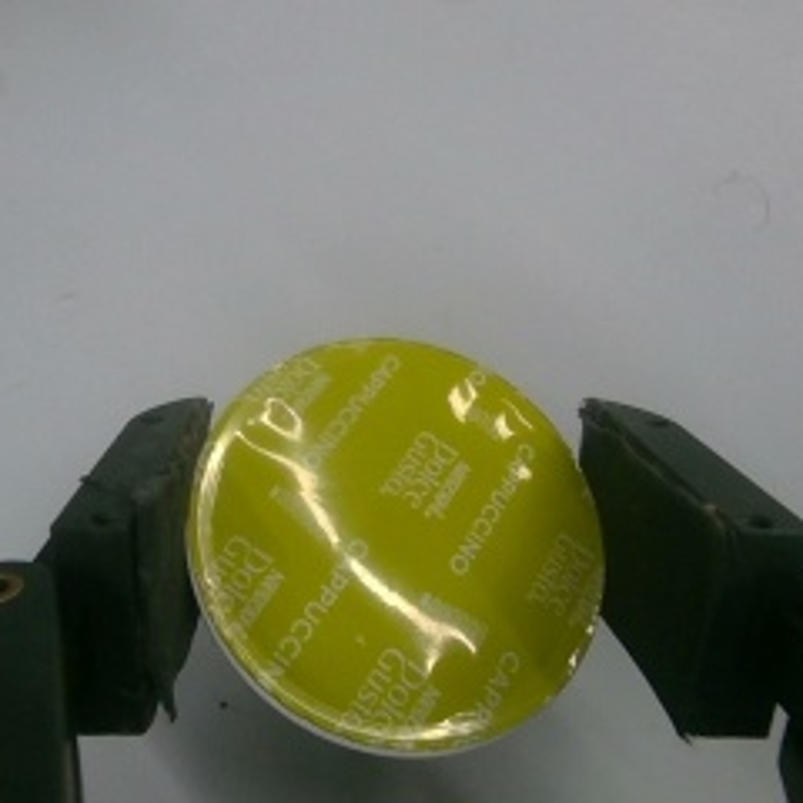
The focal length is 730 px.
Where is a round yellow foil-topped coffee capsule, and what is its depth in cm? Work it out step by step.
Position in the image: (393, 543)
Edges: (394, 342), (394, 754)
Size in pixels = 754 − 342 = 412 px
Actual size ≈ 4.8 cm
Distance from the camera = focal length × actual size ÷ size in pixels = 730 × 4.8 ÷ 412 = 8.5 cm
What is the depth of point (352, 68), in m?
0.207
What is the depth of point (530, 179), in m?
0.189
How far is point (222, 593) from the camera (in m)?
0.080
